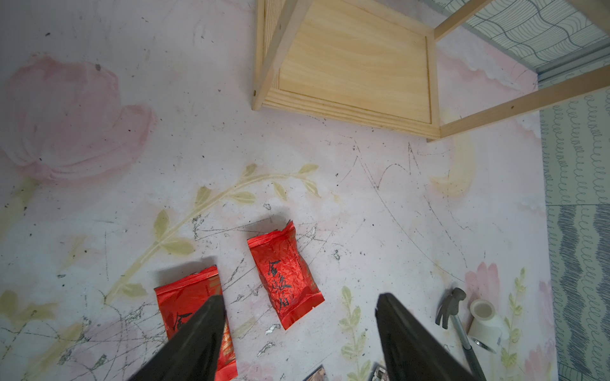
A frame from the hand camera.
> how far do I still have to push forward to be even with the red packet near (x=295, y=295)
92 millimetres.
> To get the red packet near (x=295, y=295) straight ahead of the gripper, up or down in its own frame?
Down.
